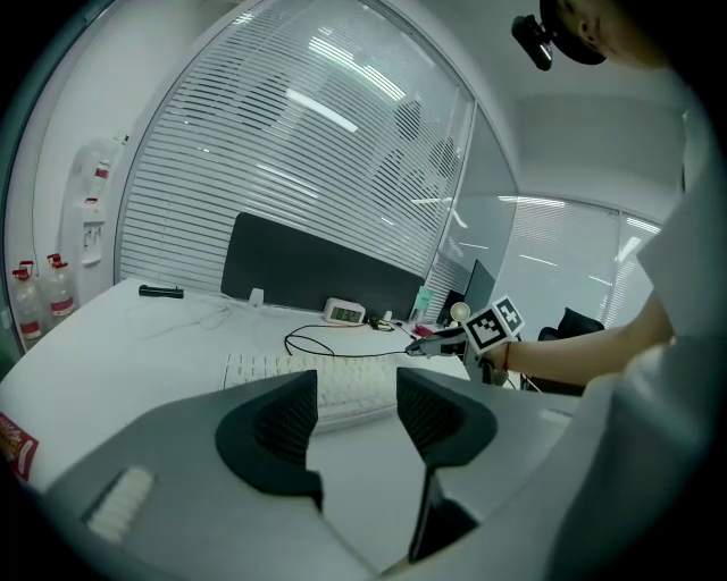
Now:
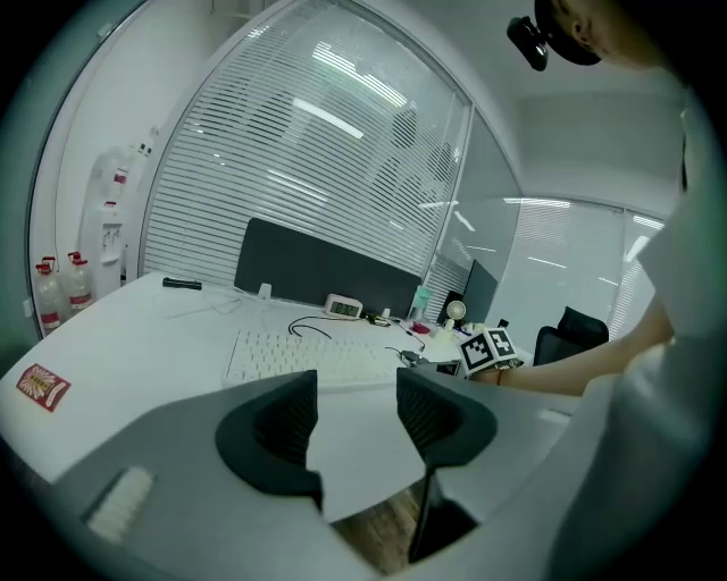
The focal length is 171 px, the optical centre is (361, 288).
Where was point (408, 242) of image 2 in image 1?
[410, 240]
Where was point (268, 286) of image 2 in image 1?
[260, 291]
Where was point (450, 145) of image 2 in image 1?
[453, 140]
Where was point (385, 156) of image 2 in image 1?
[388, 148]
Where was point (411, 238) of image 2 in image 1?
[413, 236]
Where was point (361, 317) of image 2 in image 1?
[364, 322]
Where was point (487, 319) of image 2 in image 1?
hidden
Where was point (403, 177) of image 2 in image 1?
[407, 171]
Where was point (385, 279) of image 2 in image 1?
[387, 280]
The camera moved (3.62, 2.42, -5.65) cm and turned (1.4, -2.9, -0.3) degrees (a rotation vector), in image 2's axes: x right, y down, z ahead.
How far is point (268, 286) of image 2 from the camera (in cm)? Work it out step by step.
Same point in image 1: (260, 291)
Lens distortion: too large to triangulate
Estimated depth: about 52.5 cm
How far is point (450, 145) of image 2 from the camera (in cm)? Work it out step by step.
Same point in image 1: (453, 140)
Lens distortion: too large to triangulate
Estimated depth: about 79.4 cm
